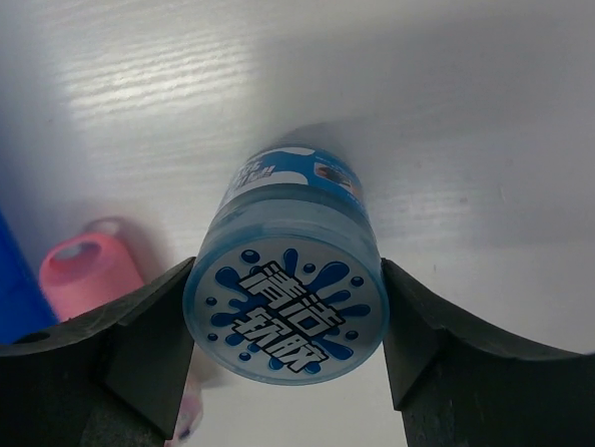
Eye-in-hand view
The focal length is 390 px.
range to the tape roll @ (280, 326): 118mm
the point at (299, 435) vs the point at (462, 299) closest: The point at (462, 299)
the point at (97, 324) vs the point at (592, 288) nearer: The point at (97, 324)
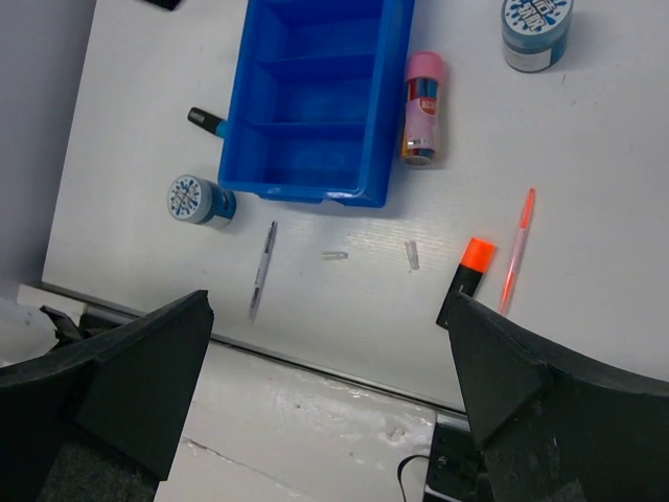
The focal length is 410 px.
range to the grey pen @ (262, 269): 567mm
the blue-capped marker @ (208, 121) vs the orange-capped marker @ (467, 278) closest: The orange-capped marker
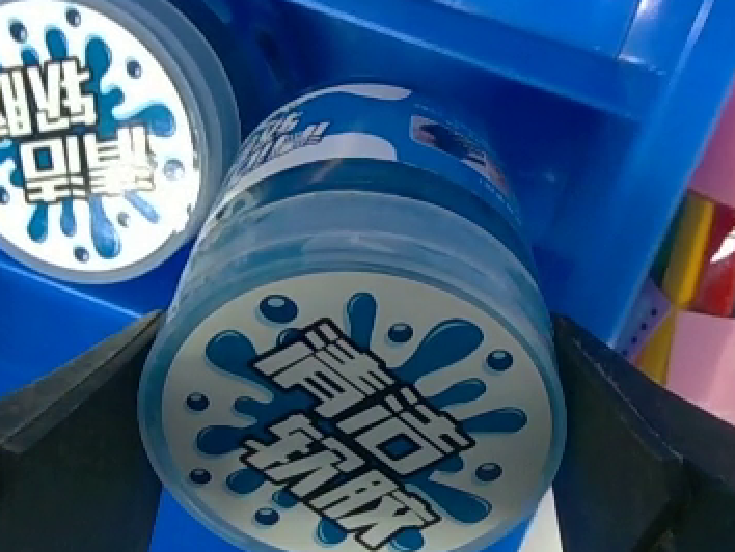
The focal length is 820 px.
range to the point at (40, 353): 281mm
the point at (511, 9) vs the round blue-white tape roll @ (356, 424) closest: The round blue-white tape roll @ (356, 424)
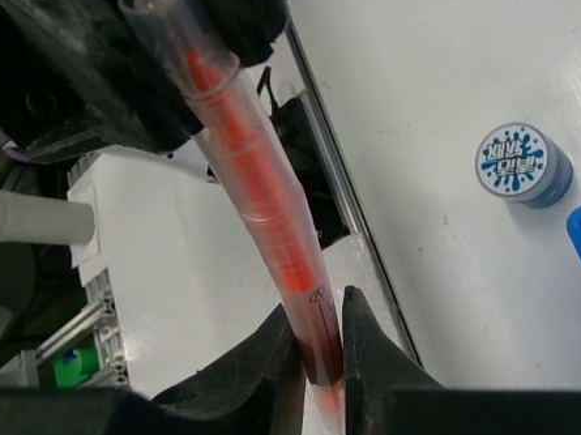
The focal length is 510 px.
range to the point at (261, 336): 103mm
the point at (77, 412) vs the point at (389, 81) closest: The point at (77, 412)
